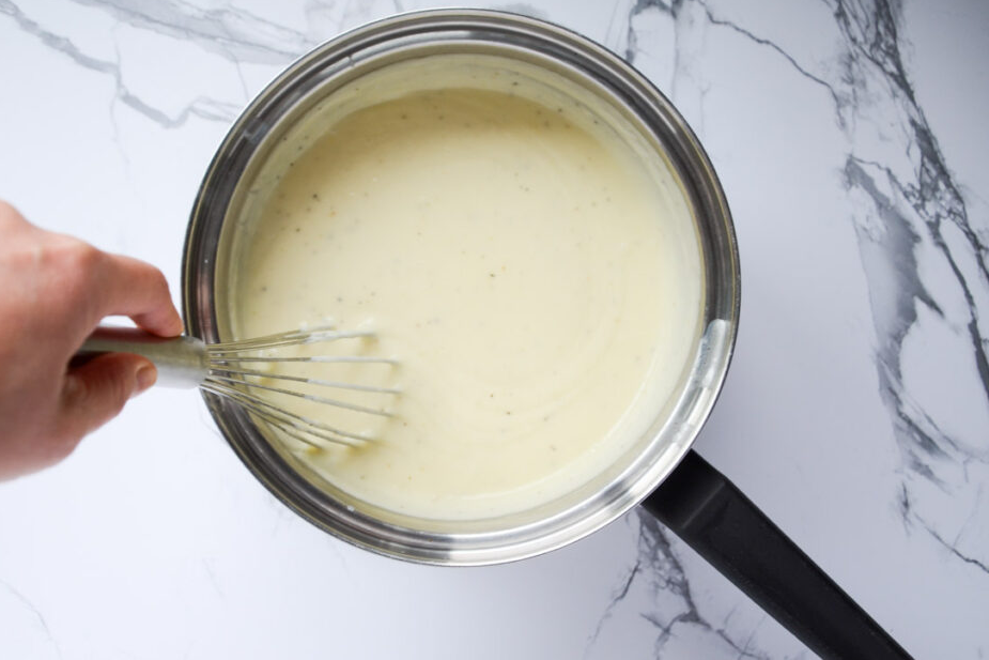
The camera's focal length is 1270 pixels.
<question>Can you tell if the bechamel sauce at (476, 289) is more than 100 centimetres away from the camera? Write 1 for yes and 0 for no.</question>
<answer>0</answer>
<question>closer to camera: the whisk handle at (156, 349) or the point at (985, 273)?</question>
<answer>The whisk handle at (156, 349).</answer>
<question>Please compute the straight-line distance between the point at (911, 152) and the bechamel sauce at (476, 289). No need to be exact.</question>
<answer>Approximately 19 centimetres.</answer>
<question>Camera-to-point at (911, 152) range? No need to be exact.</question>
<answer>I'd say 52 centimetres.</answer>
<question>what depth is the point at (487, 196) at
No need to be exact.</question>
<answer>Its depth is about 49 centimetres.</answer>
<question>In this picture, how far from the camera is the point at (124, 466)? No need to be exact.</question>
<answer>The camera is 51 centimetres from the point at (124, 466).</answer>
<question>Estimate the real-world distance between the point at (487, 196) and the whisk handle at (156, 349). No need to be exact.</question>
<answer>Straight line: 15 centimetres.</answer>
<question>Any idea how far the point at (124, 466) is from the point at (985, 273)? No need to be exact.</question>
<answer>I get 36 centimetres.</answer>
